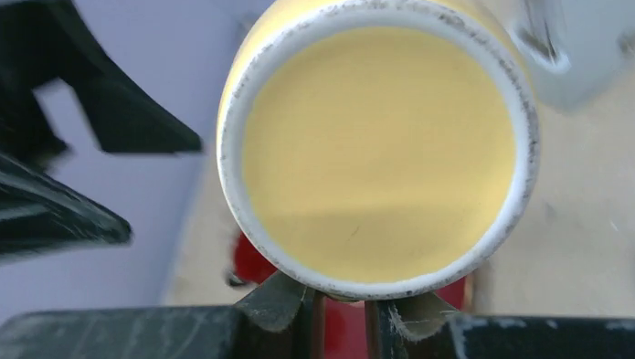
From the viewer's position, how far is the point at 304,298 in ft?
0.265

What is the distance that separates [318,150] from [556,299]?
14.15 inches

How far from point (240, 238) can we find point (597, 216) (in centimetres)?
40.0

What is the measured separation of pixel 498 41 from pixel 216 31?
2.979 ft

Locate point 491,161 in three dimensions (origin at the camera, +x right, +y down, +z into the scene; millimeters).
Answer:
(32, -3, 71)

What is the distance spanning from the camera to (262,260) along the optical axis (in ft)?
1.620

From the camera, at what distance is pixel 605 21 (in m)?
0.316

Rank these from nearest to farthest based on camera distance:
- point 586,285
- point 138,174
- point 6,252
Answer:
point 6,252, point 586,285, point 138,174

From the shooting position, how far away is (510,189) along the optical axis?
0.072 meters

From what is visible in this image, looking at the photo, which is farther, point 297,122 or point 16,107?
point 16,107

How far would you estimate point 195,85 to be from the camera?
849 mm

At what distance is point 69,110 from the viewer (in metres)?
0.689

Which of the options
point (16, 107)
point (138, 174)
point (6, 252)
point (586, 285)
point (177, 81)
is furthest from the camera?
point (177, 81)

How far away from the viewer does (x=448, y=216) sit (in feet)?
0.246

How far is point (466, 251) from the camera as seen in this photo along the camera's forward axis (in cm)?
7.6

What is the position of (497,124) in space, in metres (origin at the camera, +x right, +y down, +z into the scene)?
(0.032, -0.010, 0.069)

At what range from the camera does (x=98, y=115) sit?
268mm

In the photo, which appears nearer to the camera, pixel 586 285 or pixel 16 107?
pixel 16 107

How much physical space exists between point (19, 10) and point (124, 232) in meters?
0.144

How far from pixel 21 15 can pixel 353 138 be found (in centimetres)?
24.8

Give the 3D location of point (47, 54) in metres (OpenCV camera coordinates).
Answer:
(-0.159, -0.074, 0.249)

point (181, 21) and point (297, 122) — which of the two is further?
point (181, 21)

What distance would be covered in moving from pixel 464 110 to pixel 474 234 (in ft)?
0.080
